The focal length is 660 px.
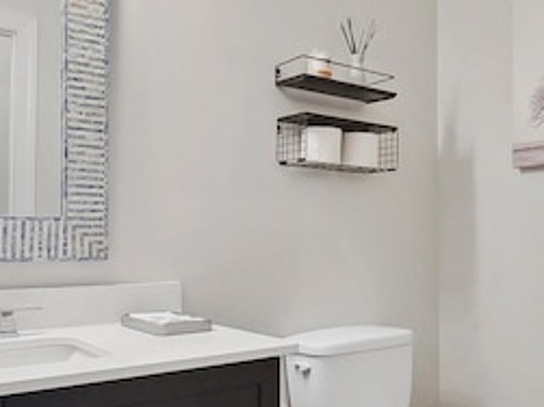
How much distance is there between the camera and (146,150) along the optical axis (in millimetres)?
1860

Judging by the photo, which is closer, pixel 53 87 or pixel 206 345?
pixel 206 345

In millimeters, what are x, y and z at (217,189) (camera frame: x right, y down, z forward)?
(-152, -42, 1985)

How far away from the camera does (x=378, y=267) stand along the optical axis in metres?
2.36

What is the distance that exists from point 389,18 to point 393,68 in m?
0.18

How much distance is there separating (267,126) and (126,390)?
1.08 meters

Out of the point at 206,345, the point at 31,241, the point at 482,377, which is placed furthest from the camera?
the point at 482,377

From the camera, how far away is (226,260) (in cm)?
199

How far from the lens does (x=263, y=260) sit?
2.07 meters

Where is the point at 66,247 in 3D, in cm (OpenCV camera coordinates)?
(-50, 11, 170)

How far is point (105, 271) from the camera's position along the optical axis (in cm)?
177

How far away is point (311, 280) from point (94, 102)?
2.90ft

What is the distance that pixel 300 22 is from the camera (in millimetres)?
2185

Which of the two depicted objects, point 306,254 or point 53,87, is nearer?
point 53,87

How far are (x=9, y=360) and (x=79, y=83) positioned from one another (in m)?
0.69

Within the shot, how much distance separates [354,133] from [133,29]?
2.52ft

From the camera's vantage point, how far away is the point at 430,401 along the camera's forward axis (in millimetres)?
2482

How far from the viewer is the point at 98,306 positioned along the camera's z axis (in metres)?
1.72

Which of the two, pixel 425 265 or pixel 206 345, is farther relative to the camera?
pixel 425 265

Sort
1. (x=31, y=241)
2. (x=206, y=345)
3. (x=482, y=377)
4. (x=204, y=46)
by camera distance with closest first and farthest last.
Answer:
1. (x=206, y=345)
2. (x=31, y=241)
3. (x=204, y=46)
4. (x=482, y=377)

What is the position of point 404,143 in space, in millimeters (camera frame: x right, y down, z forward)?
(506, -226, 2469)

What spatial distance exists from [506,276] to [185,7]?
139 cm

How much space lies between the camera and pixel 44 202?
5.56ft
